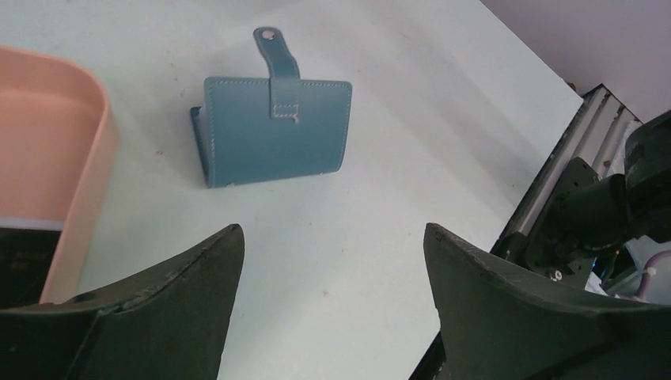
Which is nearer to us in this shot, pixel (441, 71) or pixel (113, 20)? Reply in plain English. Answer: Of pixel (441, 71) and pixel (113, 20), the lower depth value goes to pixel (113, 20).
Report the depth value at pixel (437, 237). (Unit: metres) Reply in plain English. Answer: The estimated depth of pixel (437, 237) from the camera is 0.132 meters.
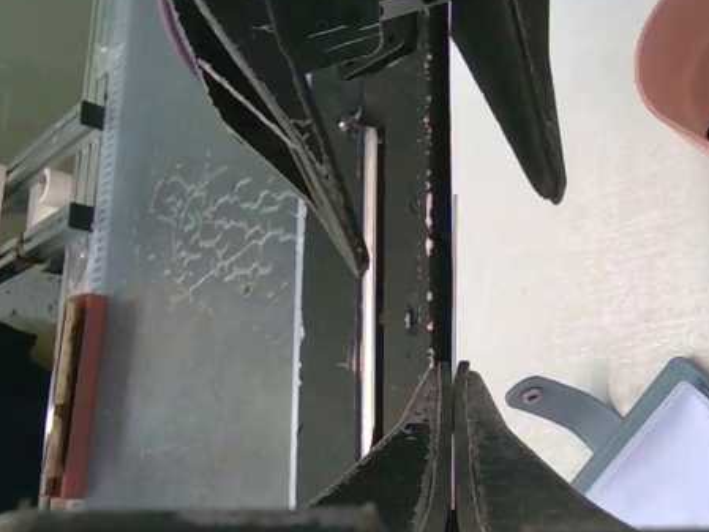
Which is nearer to us in this shot, pixel (449, 130) or pixel (215, 401)? Reply in plain English. Answer: Of pixel (449, 130) and pixel (215, 401), the lower depth value goes to pixel (449, 130).
Report the depth value at pixel (624, 431). (Unit: metres) Reply in plain English. Answer: The estimated depth of pixel (624, 431) from the camera is 0.281 meters.
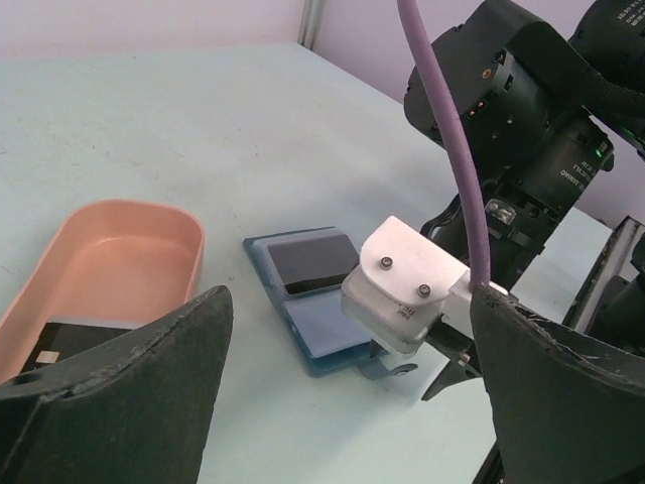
Which is nearer to us in this shot, pixel (518, 180) or pixel (606, 384)? Reply in plain English. Answer: Of pixel (518, 180) and pixel (606, 384), the lower depth value goes to pixel (606, 384).
Report the depth value at pixel (562, 31). (Unit: metres) Reply in plain English. Answer: The estimated depth of pixel (562, 31) from the camera is 0.630 meters.
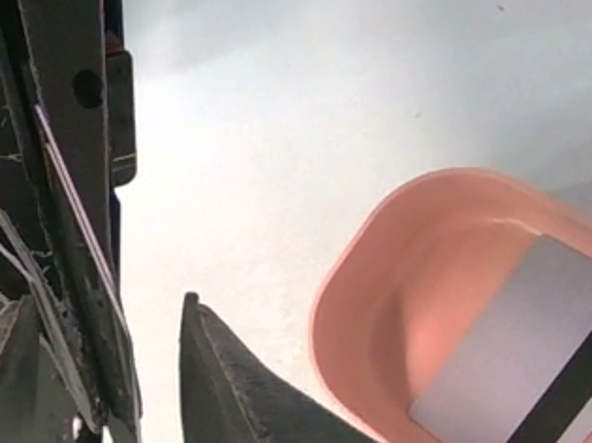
Which is nearer to us in this shot, pixel (346, 10) or pixel (346, 310)? Reply in plain English. Answer: Of pixel (346, 10) and pixel (346, 310), the lower depth value goes to pixel (346, 310).
Report the depth value at pixel (448, 410). (Unit: metres) Reply in plain English. Answer: The estimated depth of pixel (448, 410) from the camera is 0.326 meters.
